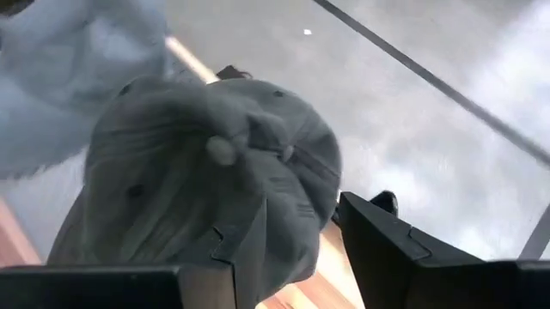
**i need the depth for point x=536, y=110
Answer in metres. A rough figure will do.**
1.60m.

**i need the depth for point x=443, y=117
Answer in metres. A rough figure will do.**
1.52m.

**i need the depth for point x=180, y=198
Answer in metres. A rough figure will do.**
0.17m.

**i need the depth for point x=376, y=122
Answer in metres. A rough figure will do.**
1.47m.

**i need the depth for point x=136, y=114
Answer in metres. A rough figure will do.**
0.17m.

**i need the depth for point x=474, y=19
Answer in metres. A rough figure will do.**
1.89m.

